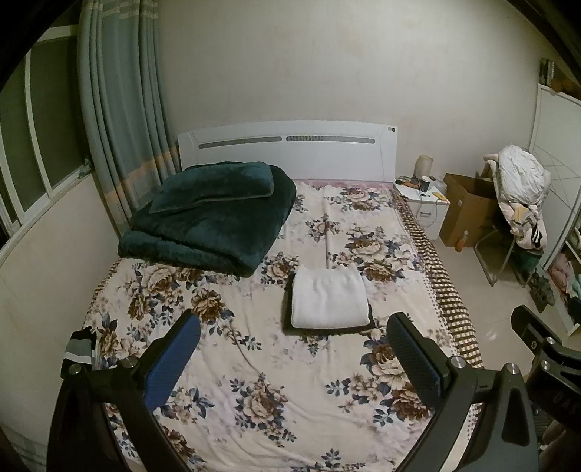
Looking at point column 177, row 191 and point column 419, row 279, the camera sits closer to point column 419, row 279.
The depth at point column 284, row 267 is 96.6 cm.
Depth comparison of point column 172, row 289 and point column 250, row 112: the farther is point column 250, row 112.
The depth at point column 450, row 224 is 163.7 cm.
Measured in 3D, the distance from point column 172, row 289 to point column 242, row 74 is 149.1 cm.
